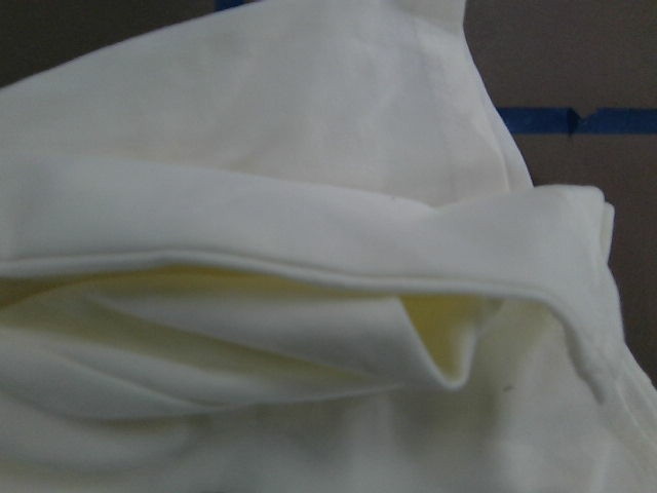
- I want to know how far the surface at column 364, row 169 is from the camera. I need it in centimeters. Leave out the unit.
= 15.9
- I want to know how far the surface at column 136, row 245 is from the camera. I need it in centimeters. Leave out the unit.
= 11.9
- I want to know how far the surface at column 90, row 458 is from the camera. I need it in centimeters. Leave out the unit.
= 14.1
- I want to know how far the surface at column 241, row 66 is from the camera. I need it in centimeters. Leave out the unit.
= 15.5
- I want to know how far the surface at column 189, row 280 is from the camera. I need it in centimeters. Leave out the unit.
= 12.6
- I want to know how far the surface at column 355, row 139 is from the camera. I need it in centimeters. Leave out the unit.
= 15.9
